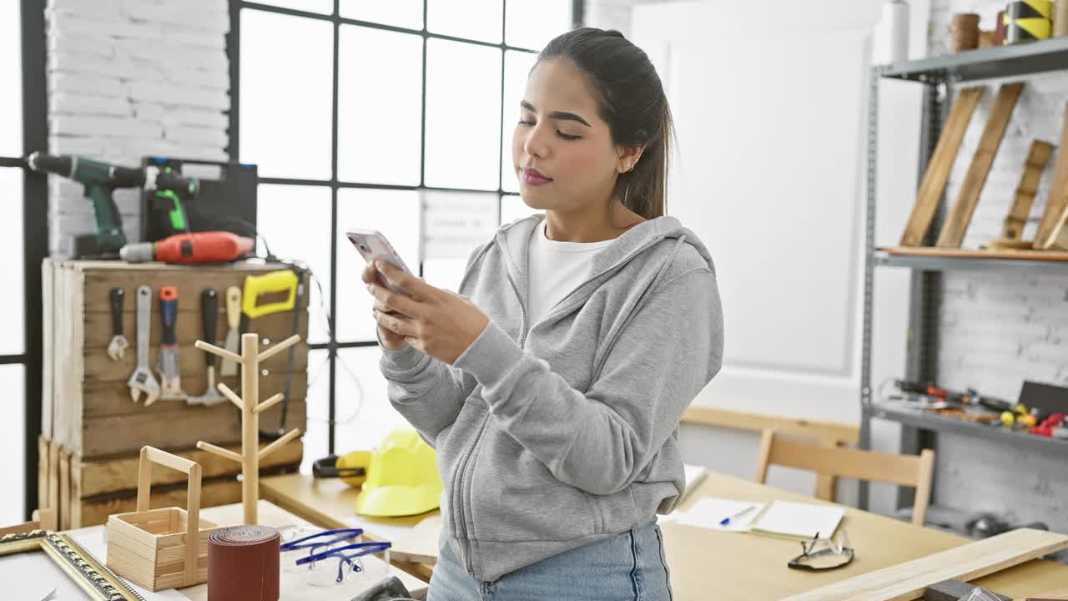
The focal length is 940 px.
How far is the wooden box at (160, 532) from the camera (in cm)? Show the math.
Opposite edges: (155, 448), (155, 591)
True size across the line of sight: about 22.3 cm
Size in the image = 591 - 448 = 143 px
Depth = focal length * true size / size in the image = 940 * 22.3 / 143 = 146.6 cm
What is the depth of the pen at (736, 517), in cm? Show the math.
Opposite edges: (718, 525), (759, 508)
True size across the line of sight: about 9.9 cm
Size in the image = sqrt((759 - 718)^2 + (525 - 508)^2) = 44 px
Depth = focal length * true size / size in the image = 940 * 9.9 / 44 = 211.5 cm
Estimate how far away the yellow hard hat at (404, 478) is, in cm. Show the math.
Opposite edges: (400, 428), (400, 517)
True size across the line of sight: about 20.5 cm
Size in the image = 517 - 428 = 89 px
Depth = focal length * true size / size in the image = 940 * 20.5 / 89 = 216.5 cm
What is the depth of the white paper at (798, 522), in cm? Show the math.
Opposite edges: (759, 515), (841, 524)
True size across the line of sight: about 18.0 cm
Size in the image = sqrt((841 - 759)^2 + (524 - 515)^2) = 82 px
Depth = focal length * true size / size in the image = 940 * 18.0 / 82 = 206.3 cm
